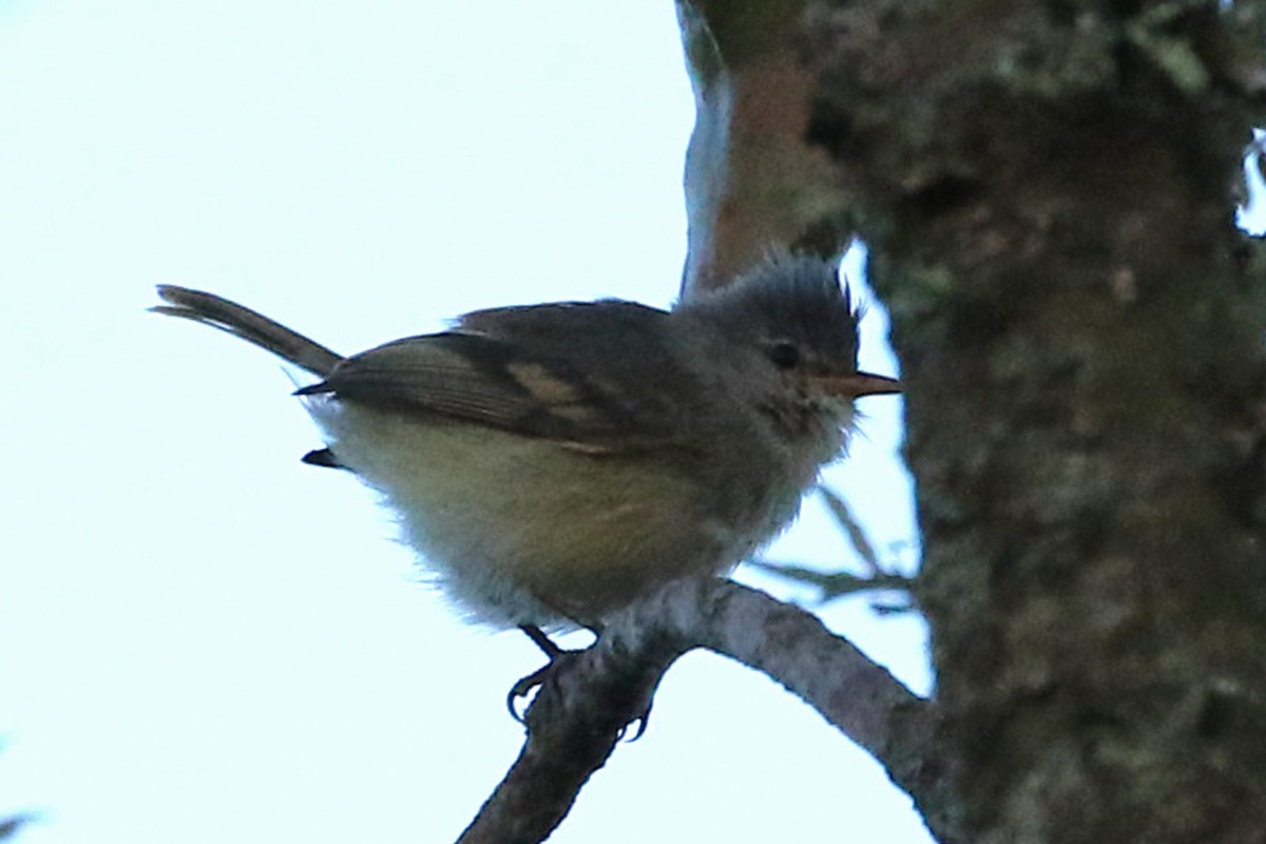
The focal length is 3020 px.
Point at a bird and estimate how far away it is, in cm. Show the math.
Pixel: (587, 436)
Edges: (308, 456), (895, 390)
Apparent size = sqrt((895 - 308)^2 + (456 - 390)^2) = 591 px
Actual size: about 8.1 cm
Depth = focal length * actual size / apparent size = 3020 * 8.1 / 591 = 41.4 cm
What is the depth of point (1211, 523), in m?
0.218
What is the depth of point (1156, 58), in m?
0.223
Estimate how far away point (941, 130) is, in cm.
22.4
